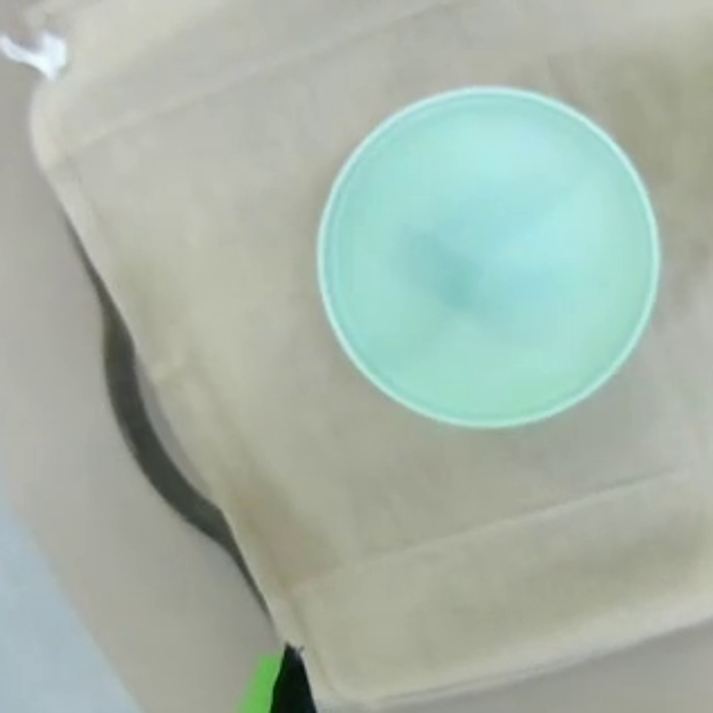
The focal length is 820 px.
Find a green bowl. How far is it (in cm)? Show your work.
Pixel: (490, 258)
Opposite edges: (488, 89), (488, 427)
Size in the image = 427 - 89 = 338 px
Actual size ≈ 11.8 cm
Distance from the camera = focal length · actual size / size in the image = 820 · 11.8 / 338 = 28.6 cm
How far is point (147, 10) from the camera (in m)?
0.287
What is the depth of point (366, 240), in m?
0.285
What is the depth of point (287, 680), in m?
0.122
